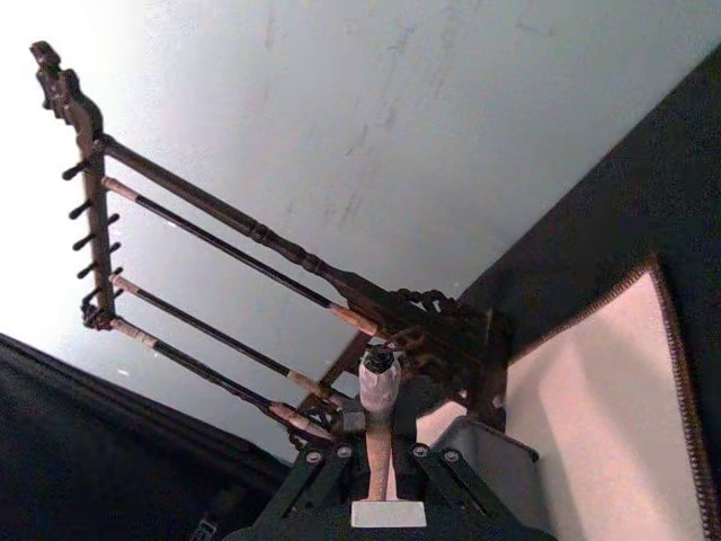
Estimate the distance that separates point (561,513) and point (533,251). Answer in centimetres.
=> approximately 22.8 cm
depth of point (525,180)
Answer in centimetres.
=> approximately 39.3 cm
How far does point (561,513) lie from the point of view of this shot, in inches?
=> approximately 8.2 in
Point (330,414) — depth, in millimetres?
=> approximately 460 mm
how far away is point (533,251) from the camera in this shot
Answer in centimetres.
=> approximately 38.5 cm
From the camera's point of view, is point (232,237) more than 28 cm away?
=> yes
